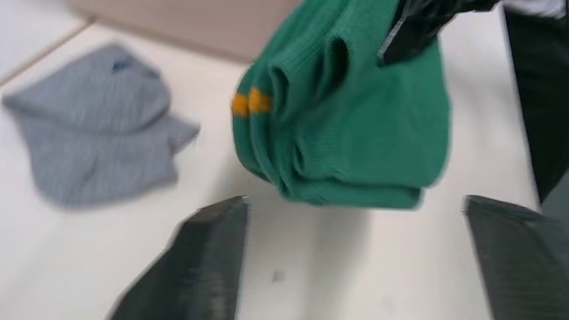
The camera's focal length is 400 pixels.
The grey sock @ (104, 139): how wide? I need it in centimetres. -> It's about 9.2 centimetres across.
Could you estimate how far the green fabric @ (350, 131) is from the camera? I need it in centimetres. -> I'd say 15.4 centimetres.
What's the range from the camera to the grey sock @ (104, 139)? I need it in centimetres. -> The camera is 25.2 centimetres from the grey sock @ (104, 139).
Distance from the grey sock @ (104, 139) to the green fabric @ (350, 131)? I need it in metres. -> Around 0.178 metres.
